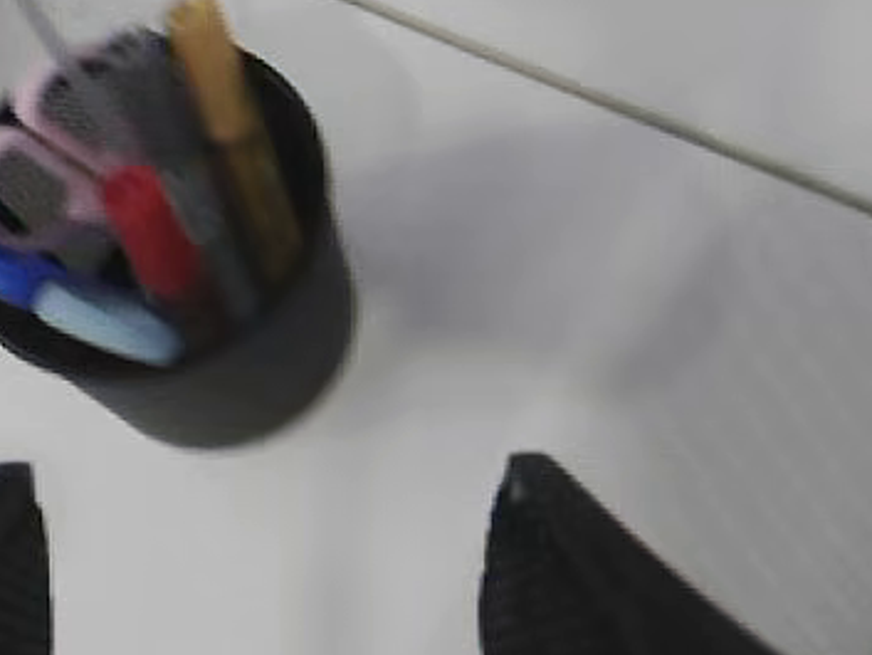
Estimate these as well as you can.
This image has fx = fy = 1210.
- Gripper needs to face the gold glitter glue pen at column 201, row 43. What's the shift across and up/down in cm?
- 0.9 cm left / 0.9 cm up
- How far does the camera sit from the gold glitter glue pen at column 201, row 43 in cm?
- 24.2 cm
